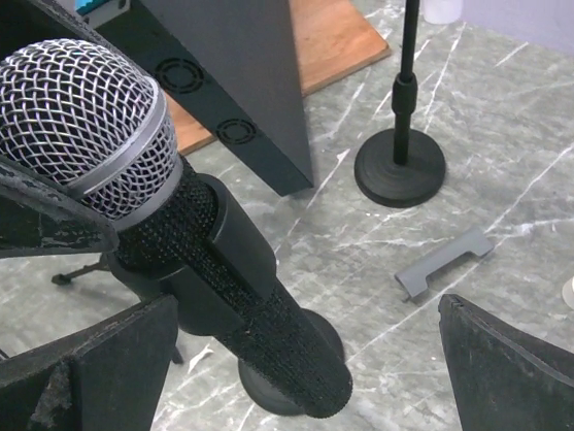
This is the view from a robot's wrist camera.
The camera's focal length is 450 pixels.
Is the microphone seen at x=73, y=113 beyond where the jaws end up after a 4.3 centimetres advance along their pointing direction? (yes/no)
No.
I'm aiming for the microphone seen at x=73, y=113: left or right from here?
Horizontally, the microphone seen at x=73, y=113 is offset from the gripper to the left.
